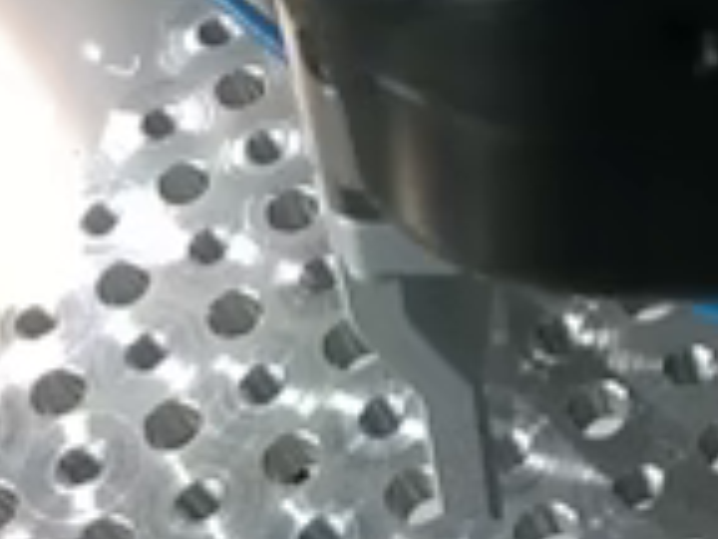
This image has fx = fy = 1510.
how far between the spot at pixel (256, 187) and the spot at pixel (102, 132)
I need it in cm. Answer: 3.2 cm.
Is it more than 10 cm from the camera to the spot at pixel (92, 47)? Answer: Yes.
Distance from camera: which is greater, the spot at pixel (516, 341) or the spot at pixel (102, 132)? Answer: The spot at pixel (102, 132).
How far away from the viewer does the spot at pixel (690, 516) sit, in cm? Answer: 19.7 cm.
